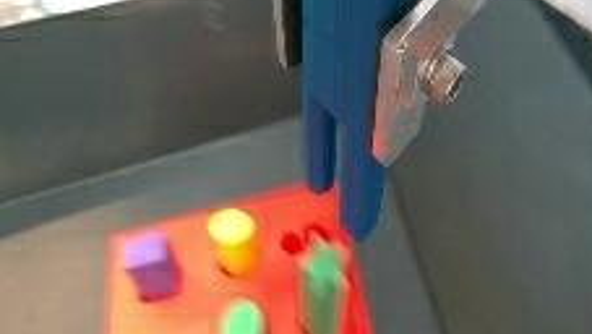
Would a 2.3cm slot accommodate the yellow cylinder widthwise? Answer yes or no.
Answer: no
What's the distance to the yellow cylinder from the camera position, in centimeters? Tell me briefly.
Answer: Around 35.2cm.
